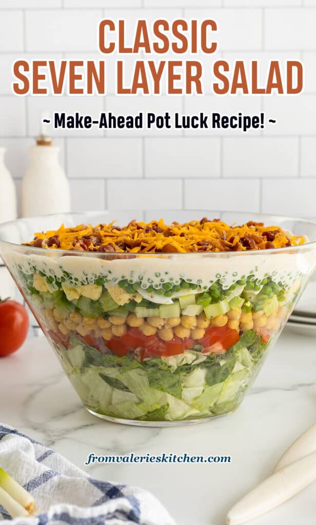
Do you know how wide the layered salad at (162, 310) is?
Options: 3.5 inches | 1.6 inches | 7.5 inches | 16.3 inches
7.5 inches
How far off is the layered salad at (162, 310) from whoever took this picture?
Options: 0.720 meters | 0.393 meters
0.720 meters
